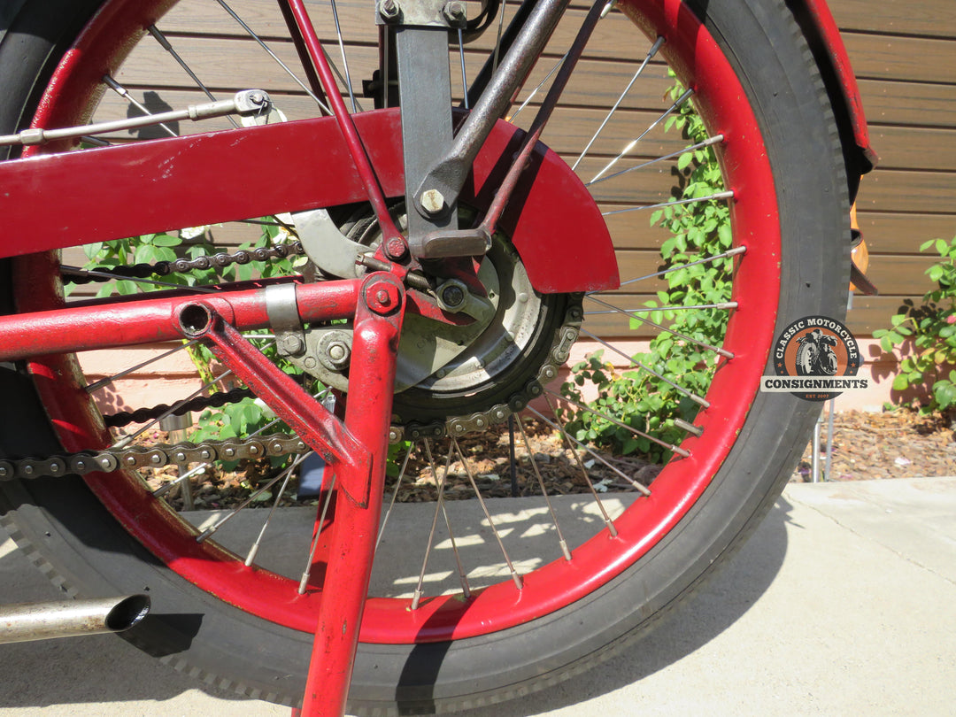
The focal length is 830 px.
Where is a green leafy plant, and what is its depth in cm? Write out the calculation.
Pixel: (666, 349)
Endpoints: (628, 452), (703, 122)
Size in the image = √((703 - 628)² + (452 - 122)²) = 338 px
Real size ≈ 38.2 cm
Depth = focal length × real size / size in the image = 830 × 38.2 / 338 = 93.8 cm
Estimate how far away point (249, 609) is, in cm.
47.0
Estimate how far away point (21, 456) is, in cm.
44.3
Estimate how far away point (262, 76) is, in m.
0.918
